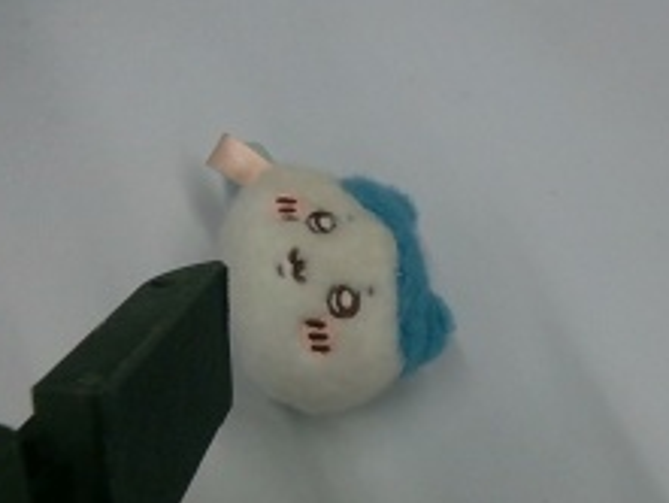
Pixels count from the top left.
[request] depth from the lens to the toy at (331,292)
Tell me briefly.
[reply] I'd estimate 6.0 in.
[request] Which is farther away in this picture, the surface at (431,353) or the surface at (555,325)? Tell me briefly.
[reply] My answer is the surface at (555,325).
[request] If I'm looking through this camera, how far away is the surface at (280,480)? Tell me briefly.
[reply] I'd say 6.6 in.
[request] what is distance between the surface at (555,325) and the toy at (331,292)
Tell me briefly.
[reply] Roughly 3.4 in.
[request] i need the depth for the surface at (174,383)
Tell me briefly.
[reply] Roughly 3.1 in from the viewpoint.
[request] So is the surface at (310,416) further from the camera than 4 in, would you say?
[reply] yep
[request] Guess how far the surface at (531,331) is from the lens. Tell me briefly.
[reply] That's 7.8 in.
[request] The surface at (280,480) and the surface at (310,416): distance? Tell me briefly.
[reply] Approximately 0.7 in.
